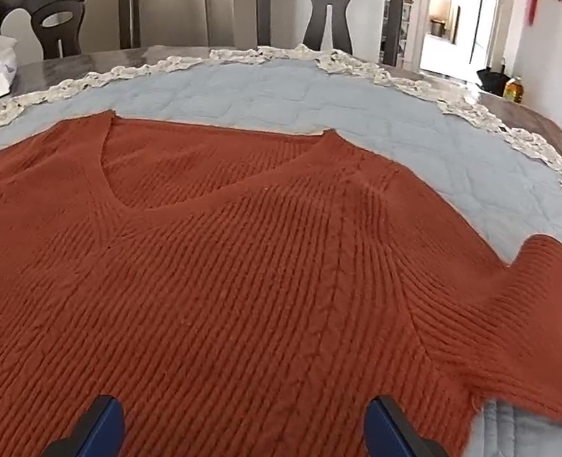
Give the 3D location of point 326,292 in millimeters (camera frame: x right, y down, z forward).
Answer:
(19, 26, 157)

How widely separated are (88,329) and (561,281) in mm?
202

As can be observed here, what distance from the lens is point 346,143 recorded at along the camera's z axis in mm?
254

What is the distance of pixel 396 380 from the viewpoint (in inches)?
4.96

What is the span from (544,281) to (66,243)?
0.226m

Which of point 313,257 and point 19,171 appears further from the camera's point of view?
point 19,171

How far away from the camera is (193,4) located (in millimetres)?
891

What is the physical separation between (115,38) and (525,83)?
8.747 feet

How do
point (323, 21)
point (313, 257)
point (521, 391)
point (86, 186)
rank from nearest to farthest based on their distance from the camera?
point (521, 391) < point (313, 257) < point (86, 186) < point (323, 21)

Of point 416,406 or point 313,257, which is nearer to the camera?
point 416,406

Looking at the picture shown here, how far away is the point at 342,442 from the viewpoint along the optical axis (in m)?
0.110

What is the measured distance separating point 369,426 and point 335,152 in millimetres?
183

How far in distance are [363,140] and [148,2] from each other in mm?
918

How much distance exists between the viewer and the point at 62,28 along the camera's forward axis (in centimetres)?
65.6

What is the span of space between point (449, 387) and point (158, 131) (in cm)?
24.9

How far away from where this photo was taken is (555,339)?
13.1cm

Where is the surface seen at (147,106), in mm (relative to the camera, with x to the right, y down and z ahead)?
(-115, -114, 326)

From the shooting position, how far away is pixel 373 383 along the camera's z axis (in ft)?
0.410

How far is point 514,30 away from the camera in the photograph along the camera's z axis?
2.359 m

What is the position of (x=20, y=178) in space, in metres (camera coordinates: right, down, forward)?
(-0.176, -0.042, 0.226)

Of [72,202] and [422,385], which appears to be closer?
[422,385]

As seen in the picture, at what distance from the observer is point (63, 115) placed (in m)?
0.326

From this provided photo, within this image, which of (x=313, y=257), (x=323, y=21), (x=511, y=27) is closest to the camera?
(x=313, y=257)
